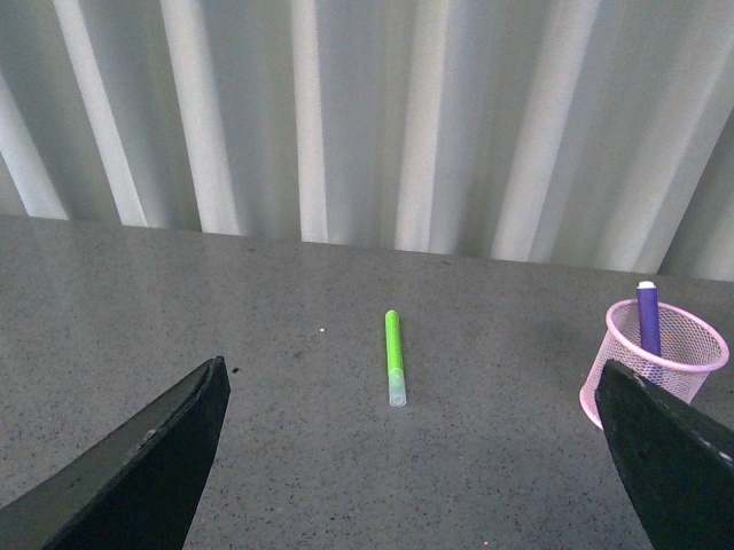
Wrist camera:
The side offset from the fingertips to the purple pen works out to 0.237 meters right.
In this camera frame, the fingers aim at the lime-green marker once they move down.
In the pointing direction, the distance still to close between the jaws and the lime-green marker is 0.257 meters.
